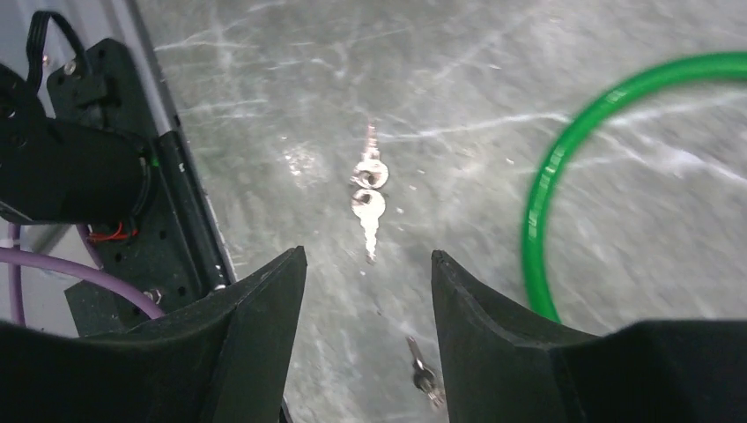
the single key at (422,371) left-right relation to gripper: Right
